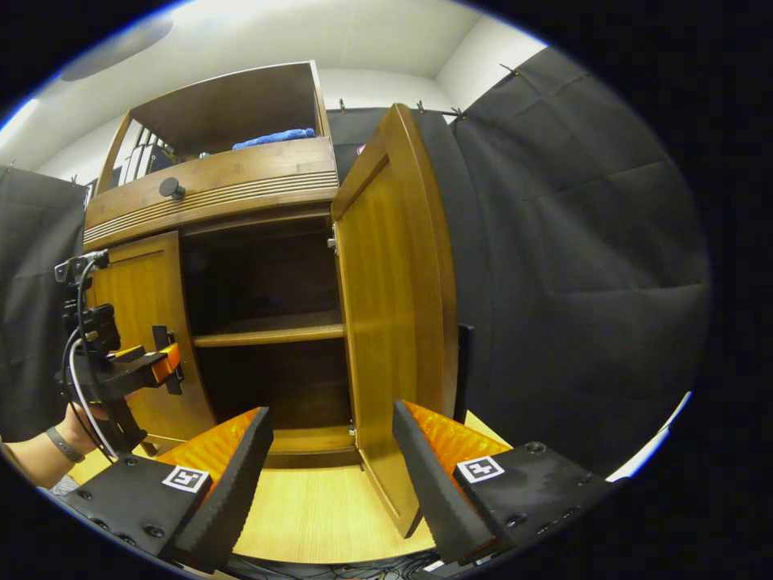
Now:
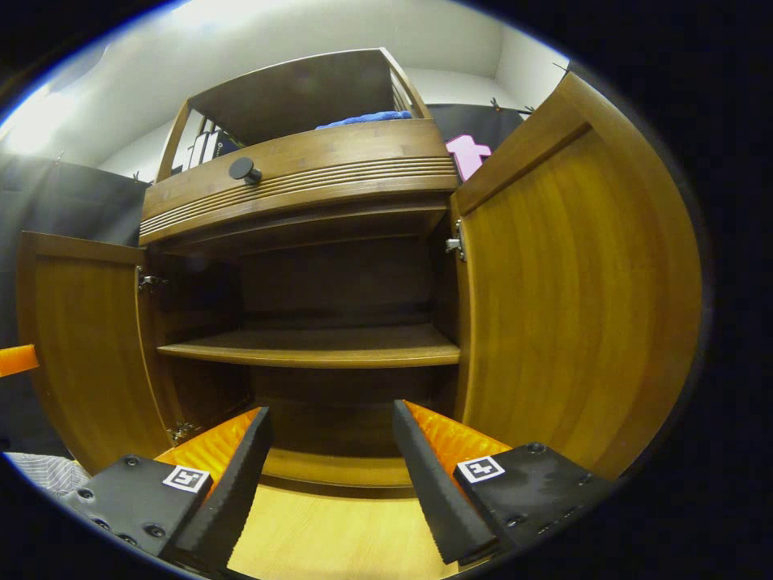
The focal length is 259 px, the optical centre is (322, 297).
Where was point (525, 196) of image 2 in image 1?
[362, 210]
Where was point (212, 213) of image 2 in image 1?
[145, 223]
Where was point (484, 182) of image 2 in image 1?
[345, 195]
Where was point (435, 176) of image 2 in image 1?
[321, 188]
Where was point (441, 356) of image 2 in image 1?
[332, 331]
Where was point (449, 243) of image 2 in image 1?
[328, 242]
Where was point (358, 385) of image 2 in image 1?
[280, 369]
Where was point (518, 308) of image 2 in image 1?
[364, 289]
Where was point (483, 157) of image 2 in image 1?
hidden
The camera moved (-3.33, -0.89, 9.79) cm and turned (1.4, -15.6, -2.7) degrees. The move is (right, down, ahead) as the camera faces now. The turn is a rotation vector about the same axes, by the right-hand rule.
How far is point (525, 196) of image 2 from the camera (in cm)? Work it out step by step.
In image 1: (362, 210)
Lens distortion: too large to triangulate
Estimated depth ≈ 12.4 cm
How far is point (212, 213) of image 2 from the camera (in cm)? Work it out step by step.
In image 1: (145, 223)
Lens distortion: too large to triangulate
Estimated depth ≈ 35.9 cm
